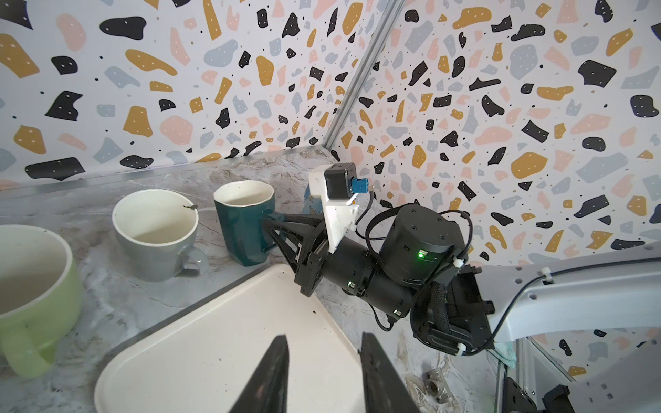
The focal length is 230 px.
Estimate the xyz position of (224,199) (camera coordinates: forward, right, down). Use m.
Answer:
(0.324, -0.143, -0.020)

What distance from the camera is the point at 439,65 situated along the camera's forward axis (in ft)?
2.017

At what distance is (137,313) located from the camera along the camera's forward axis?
0.286 m

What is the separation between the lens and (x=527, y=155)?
565 mm

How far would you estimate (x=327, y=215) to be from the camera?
249 millimetres

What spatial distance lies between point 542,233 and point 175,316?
799 millimetres

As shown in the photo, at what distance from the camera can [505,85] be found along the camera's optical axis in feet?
1.820

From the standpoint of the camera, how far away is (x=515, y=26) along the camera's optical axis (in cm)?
52.1

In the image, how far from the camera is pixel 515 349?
1.878 ft

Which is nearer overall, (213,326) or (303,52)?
(213,326)

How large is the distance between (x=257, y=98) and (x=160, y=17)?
8.49 inches

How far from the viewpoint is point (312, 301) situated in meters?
0.401

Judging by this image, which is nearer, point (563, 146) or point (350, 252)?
point (350, 252)

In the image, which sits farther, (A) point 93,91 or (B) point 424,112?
(B) point 424,112

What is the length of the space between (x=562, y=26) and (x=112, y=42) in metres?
0.809

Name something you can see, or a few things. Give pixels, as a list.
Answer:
- green mug (31, 286)

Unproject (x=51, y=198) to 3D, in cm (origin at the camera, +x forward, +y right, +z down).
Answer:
(32.2, -38.3, -2.2)

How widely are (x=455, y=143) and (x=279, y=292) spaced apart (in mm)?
588
